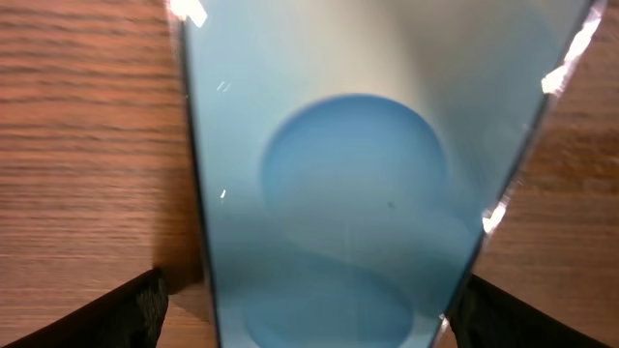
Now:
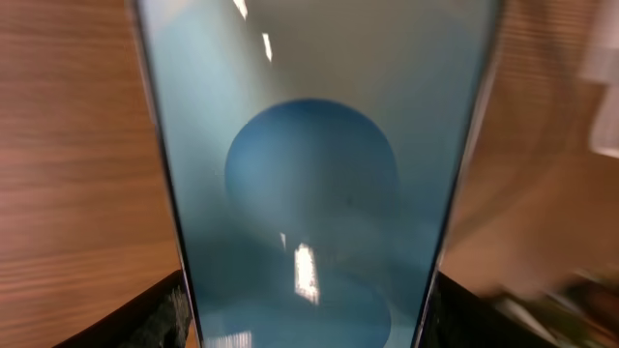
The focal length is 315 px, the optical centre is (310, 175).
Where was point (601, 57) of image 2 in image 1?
out of view
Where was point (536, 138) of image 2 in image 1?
out of view
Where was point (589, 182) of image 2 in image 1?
out of view
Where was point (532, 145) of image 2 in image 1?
out of view
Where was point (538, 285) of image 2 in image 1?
out of view
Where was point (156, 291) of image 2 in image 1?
on the gripper
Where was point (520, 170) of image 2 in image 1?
out of view
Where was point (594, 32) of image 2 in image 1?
out of view
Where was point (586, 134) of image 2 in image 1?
out of view
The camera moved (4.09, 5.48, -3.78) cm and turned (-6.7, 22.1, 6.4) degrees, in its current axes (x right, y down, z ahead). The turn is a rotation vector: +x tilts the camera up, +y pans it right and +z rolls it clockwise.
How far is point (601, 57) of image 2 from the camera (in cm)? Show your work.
Match in image 1: out of view, so can't triangulate
Depth by eye ≈ 22.2 cm
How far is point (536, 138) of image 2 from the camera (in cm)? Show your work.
Match in image 1: out of view, so can't triangulate
Depth by eye ≈ 26.8 cm
